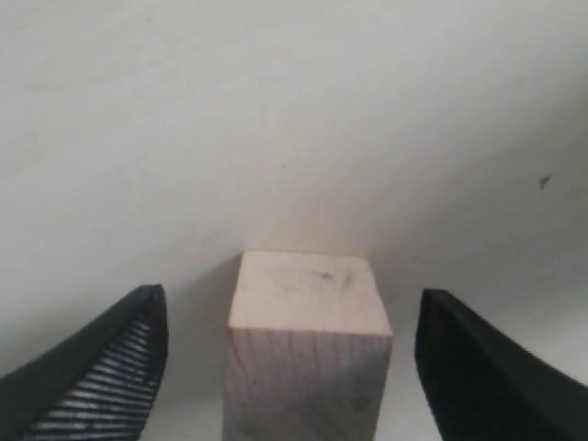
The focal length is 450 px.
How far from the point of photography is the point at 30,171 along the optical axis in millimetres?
134

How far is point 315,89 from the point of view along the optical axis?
0.417 feet

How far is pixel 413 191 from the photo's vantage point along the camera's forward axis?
0.137m

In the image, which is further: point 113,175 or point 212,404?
point 212,404

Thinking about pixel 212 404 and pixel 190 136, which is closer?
pixel 190 136

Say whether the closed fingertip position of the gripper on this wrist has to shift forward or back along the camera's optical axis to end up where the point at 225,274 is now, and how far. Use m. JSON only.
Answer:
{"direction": "forward", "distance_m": 0.026}

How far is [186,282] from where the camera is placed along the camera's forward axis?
14.6 centimetres

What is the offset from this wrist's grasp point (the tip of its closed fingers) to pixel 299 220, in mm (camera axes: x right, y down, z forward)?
(1, -25, 20)

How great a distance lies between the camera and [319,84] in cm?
12.7

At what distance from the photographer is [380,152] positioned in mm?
133

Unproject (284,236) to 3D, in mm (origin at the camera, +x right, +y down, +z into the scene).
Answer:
(-2, 11, 142)

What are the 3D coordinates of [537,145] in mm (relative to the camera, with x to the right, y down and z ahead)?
(72, -16, 133)

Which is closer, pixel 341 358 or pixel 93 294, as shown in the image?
pixel 341 358

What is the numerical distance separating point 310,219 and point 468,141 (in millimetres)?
51

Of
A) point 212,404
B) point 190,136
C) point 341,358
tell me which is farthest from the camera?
point 212,404

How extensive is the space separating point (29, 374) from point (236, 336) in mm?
43

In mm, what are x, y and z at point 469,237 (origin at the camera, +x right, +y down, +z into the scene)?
(55, 12, 142)

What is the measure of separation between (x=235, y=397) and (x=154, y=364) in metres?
0.021

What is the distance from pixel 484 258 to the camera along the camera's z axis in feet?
0.475

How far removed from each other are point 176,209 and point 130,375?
0.054 meters

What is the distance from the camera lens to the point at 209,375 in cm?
15.8

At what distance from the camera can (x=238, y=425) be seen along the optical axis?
11.4 cm

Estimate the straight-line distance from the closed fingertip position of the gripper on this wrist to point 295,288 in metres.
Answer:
0.008

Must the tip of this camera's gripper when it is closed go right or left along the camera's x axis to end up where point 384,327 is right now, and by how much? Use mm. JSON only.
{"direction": "right", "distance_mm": 20}

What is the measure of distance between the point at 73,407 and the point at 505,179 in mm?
124

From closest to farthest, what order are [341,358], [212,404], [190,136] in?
[341,358], [190,136], [212,404]
